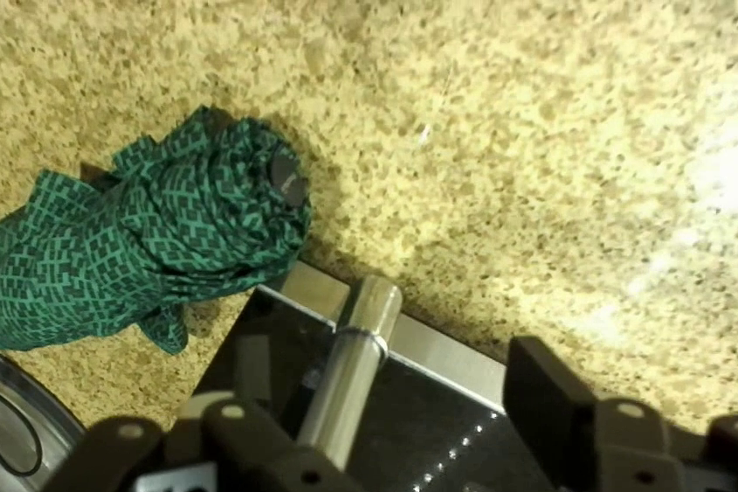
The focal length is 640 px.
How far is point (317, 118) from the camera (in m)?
0.258
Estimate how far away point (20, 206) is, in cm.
32.8
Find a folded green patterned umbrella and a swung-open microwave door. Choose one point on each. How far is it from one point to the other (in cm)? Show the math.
Folded green patterned umbrella: pixel (123, 252), depth ~ 25.9 cm
Swung-open microwave door: pixel (437, 436), depth ~ 25.9 cm
Offset in the image plane ~ 14.7 cm
Depth offset = 25.9 - 25.9 = 0.0 cm
Distance = sqrt(offset in the image plane**2 + depth offset**2) = sqrt(14.7**2 + 0.0**2) = 14.7 cm
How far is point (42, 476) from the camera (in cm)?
44.0
